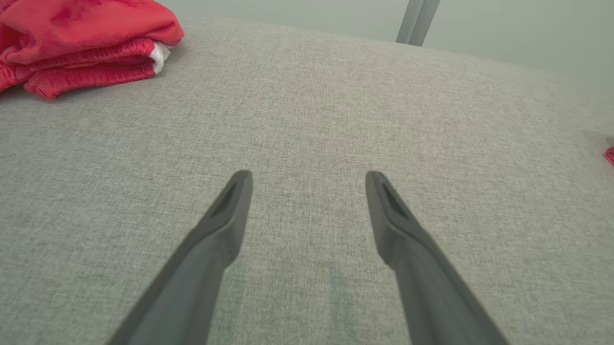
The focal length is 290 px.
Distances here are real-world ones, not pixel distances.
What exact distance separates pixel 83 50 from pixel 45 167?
8.5 centimetres

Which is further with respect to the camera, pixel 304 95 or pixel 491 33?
pixel 491 33

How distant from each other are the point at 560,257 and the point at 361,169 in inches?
4.66

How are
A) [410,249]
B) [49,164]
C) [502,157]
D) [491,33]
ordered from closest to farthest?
[410,249], [49,164], [502,157], [491,33]

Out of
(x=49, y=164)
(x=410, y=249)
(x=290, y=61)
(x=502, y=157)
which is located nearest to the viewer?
(x=410, y=249)

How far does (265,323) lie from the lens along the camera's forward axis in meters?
0.117

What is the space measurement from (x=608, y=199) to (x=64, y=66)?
0.380 meters

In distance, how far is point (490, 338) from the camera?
0.189ft

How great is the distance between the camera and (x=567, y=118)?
25.8cm

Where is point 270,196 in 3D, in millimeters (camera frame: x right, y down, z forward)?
(-20, 13, 156)

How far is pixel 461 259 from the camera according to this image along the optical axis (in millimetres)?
146

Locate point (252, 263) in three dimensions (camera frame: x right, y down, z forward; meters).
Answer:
(-0.025, 0.042, 0.132)

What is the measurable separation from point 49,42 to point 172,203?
12.8 cm

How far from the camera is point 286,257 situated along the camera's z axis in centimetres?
13.6

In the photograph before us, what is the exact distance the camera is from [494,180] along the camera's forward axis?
18.6 centimetres

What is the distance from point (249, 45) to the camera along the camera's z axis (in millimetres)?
275

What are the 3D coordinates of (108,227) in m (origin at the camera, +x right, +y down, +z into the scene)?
(-0.095, 0.027, 0.132)

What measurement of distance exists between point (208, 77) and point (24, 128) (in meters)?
0.125

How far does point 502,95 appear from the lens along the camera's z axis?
10.65 inches

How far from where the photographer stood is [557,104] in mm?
276

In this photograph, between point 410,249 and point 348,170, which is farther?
point 348,170

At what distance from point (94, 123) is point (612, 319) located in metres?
0.310

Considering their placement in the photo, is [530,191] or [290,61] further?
[290,61]
